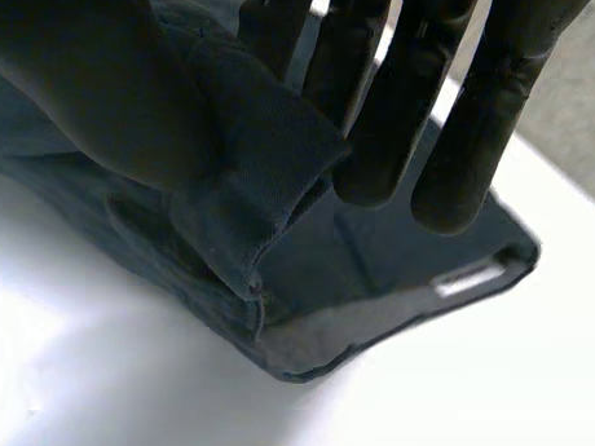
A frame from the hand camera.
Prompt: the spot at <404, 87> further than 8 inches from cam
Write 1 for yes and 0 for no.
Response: 0

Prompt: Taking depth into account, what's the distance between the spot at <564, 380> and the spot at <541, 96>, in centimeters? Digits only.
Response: 40.7

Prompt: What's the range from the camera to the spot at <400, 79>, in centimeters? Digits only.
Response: 12.7

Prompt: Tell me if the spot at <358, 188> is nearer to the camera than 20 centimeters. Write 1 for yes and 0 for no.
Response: 1

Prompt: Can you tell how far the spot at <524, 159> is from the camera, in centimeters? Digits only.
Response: 59.3

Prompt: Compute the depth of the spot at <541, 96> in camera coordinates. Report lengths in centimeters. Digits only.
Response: 61.7

